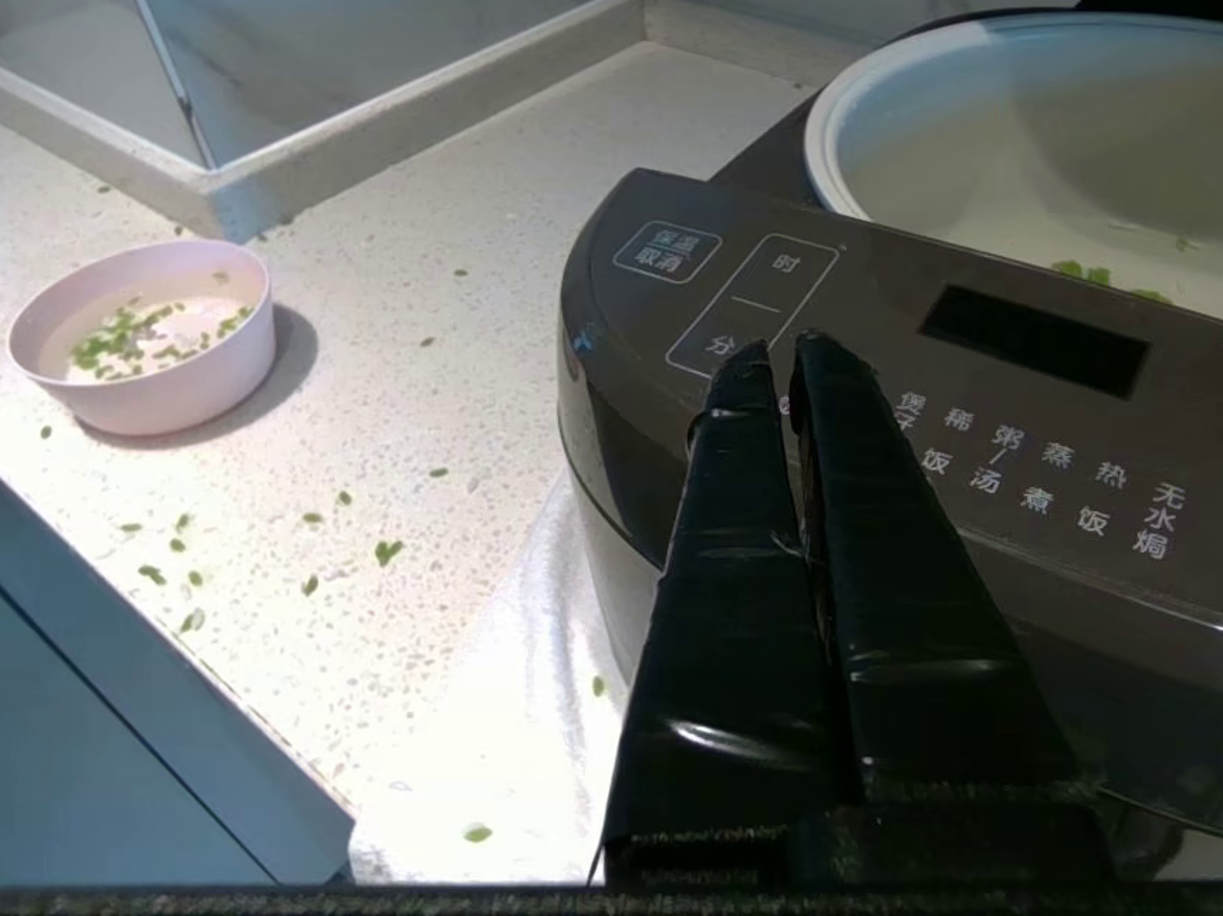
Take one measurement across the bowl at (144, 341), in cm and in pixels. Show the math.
True size: about 11.9 cm
Edges: (26, 372), (271, 310)
Size in the image = sqrt((271 - 26)^2 + (372 - 310)^2) = 253 px
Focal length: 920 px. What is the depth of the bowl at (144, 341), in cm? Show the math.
Distance = focal length * true size / size in the image = 920 * 11.9 / 253 = 43.3 cm
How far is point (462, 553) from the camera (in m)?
0.356
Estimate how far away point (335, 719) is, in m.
0.310
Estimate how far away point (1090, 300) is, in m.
0.185
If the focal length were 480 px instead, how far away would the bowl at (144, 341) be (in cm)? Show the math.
Distance = focal length * true size / size in the image = 480 * 11.9 / 253 = 22.6 cm
